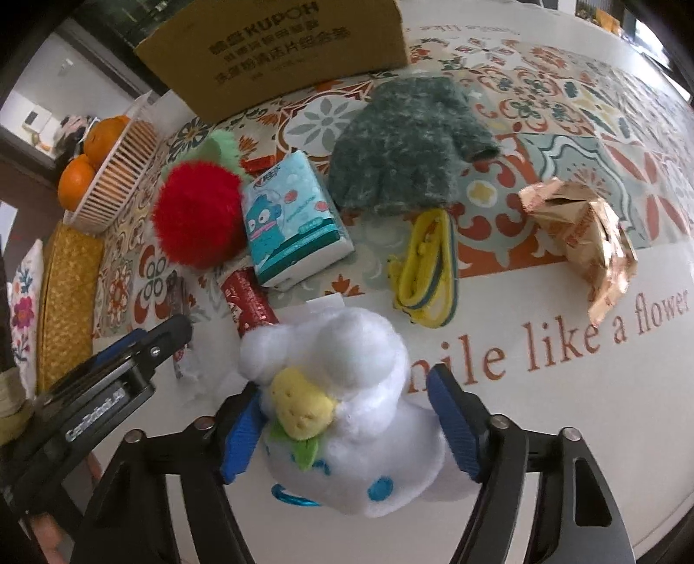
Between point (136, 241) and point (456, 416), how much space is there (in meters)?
0.339

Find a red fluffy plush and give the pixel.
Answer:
(200, 217)

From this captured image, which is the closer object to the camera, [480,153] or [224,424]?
[224,424]

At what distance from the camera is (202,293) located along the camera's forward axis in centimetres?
17.9

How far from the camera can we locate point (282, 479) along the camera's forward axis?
9.0 cm

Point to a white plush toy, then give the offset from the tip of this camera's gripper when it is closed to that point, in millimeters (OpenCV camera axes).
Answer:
(351, 412), offset (-1, 0, -49)

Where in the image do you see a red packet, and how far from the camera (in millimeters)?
(250,300), 144 millimeters

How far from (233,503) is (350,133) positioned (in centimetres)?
26.4

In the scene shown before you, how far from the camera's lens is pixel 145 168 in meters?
0.265

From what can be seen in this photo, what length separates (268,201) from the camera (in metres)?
0.142

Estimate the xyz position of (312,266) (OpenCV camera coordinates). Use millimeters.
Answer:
(-21, -17, 142)

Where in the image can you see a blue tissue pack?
(295, 226)

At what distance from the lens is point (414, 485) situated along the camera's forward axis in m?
0.081

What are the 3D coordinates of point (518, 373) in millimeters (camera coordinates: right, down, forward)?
(86, 38, 113)

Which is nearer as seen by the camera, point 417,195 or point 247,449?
point 247,449

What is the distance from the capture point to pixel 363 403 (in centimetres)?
8.1

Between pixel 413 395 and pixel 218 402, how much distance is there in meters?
0.127

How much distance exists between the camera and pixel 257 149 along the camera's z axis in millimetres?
197

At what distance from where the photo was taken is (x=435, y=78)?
135 millimetres

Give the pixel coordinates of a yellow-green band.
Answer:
(427, 273)

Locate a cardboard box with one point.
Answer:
[278,52]

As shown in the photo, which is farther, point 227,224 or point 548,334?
point 227,224
